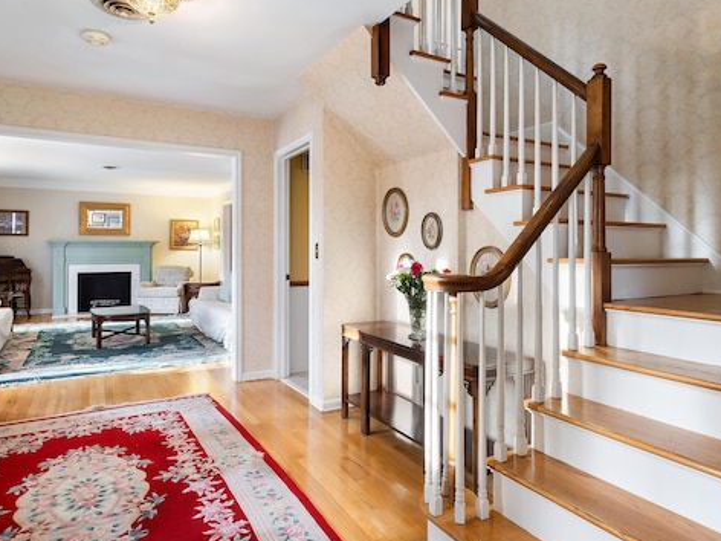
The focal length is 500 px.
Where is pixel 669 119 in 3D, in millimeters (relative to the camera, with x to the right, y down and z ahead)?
(1808, -880, 2894)

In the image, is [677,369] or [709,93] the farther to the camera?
[709,93]

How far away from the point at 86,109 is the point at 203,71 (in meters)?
1.24

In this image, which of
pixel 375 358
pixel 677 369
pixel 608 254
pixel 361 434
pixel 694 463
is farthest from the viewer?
pixel 375 358

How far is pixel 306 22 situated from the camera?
2.76 metres

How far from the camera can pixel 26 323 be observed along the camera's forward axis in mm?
8155

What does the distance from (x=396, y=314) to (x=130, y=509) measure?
7.32 feet

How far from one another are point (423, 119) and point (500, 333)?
5.44 feet

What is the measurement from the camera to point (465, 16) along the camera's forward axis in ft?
9.86

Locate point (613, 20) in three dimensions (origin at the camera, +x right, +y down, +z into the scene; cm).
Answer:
(163, -161, 318)

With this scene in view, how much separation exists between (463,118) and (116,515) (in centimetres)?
277

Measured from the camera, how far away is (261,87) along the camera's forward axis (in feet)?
12.5

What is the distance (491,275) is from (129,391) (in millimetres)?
3593

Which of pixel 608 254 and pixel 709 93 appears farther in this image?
pixel 709 93

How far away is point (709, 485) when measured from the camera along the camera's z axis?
4.69 ft

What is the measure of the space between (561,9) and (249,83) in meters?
2.31

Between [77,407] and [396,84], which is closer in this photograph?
[396,84]

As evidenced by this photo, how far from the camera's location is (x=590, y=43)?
10.9 feet

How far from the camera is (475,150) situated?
295 centimetres

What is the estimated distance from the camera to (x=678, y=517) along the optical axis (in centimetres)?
150

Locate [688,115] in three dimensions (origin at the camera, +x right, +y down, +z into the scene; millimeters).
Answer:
(1859, -880, 2808)

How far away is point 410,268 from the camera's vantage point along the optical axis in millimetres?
3203

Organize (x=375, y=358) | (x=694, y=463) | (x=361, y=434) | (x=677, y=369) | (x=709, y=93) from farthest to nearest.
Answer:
(x=375, y=358) > (x=361, y=434) > (x=709, y=93) > (x=677, y=369) > (x=694, y=463)
